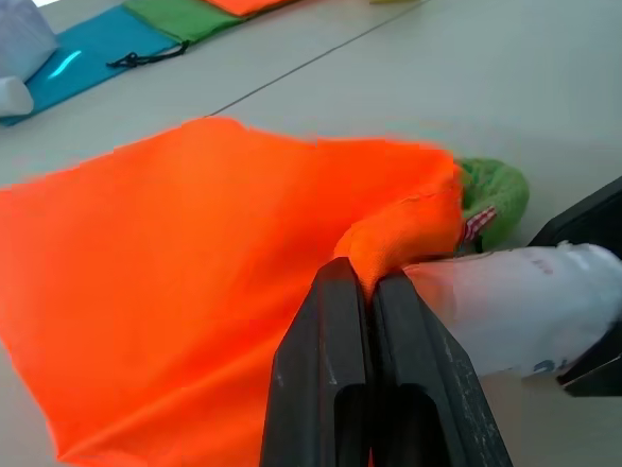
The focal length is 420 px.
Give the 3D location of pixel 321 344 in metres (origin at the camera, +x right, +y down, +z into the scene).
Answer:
(0.002, 0.018, 0.066)

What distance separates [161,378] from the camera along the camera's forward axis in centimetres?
13.4

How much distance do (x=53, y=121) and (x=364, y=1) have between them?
0.285m

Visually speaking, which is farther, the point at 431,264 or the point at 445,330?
the point at 431,264

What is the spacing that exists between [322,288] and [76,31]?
0.480 meters

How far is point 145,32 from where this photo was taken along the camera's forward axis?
403 mm

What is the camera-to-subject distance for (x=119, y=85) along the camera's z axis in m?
0.345

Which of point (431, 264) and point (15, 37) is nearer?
point (431, 264)

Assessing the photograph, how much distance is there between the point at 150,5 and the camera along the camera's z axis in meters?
0.441

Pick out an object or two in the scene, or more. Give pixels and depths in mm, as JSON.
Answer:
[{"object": "green bead", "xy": [497, 193], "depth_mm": 177}]

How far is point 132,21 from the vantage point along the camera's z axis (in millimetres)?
425

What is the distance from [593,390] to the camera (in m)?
0.113

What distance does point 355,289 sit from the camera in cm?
7.8

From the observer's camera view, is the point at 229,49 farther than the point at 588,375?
Yes

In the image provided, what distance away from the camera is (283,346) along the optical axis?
0.223 feet

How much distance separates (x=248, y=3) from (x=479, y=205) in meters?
0.332

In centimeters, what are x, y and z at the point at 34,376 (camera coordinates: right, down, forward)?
(-10.2, 5.3, 15.5)

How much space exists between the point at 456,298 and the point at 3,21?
0.422m
